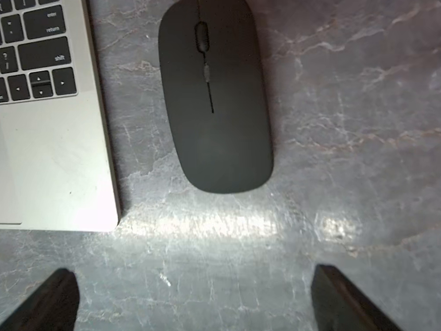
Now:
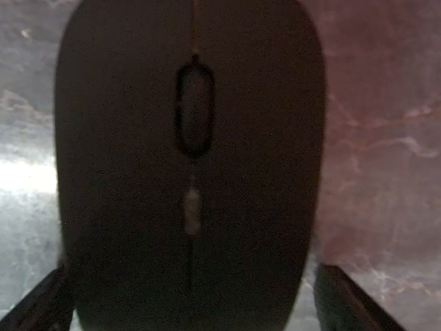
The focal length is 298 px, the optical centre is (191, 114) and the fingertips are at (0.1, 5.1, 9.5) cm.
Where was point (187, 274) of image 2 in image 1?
[210, 101]
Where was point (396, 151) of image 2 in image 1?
[319, 51]
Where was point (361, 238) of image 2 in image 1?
[320, 107]
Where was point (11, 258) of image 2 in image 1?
[147, 142]
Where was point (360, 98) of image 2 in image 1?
[289, 28]
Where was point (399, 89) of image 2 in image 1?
[308, 19]
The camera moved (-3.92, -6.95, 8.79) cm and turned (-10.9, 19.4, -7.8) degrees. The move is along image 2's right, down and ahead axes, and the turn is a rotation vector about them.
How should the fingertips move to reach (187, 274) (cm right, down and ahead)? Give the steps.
Match in image 1: (210, 101)
Lens distortion: small
With the camera's turn undone = (210, 101) rotated by (10.9, -19.4, 7.8) degrees = (112, 37)
Parallax in y = 37 - 274 = -237 px
Pixels from centre = 37 - 114 = -77 px
Depth = (focal length * move down - pixels from centre * move ahead) / parallax = (298 * (-6.95) - (-77) * 8.79) / (-237) = (-2071.1 - (-676.83)) / (-237) = -1394.27 / (-237) = 5.9 cm
Right of the camera: about -0.1 cm
Down from the camera: about 2.9 cm
From the fingertips = (right, down, depth) - fingertips = (-0.1, 2.9, 5.9) - (0.1, 5.1, 9.5) = (-0.2, -2.2, -3.6) cm
If I closed now, would that point be between the fingertips? no
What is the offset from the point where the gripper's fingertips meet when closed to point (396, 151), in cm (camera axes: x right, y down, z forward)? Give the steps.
Match in image 1: (319, 51)
Lens distortion: small
With the camera's turn undone = (319, 51) rotated by (10.9, -19.4, 7.8) degrees = (225, 8)
Parallax in x = 225 - 396 = -171 px
Pixels from centre = 225 - 191 = 34 px
Depth = (focal length * move right - pixels from centre * move ahead) / parallax = (298 * (-3.92) - 34 * 8.79) / (-171) = (-1168.16 - 298.86) / (-171) = -1467.02 / (-171) = 8.6 cm
Right of the camera = (x - centre x) * depth / focal length = (396 - 191) * 8.6 / 298 = 5.9 cm
Down from the camera = (y - centre y) * depth / focal length = (151 - 114) * 8.6 / 298 = 1.1 cm
From the fingertips = (right, down, depth) - fingertips = (5.9, 1.1, 8.6) - (0.1, 5.1, 9.5) = (5.8, -4.0, -0.9) cm
If I closed now, would that point be between the fingertips? no
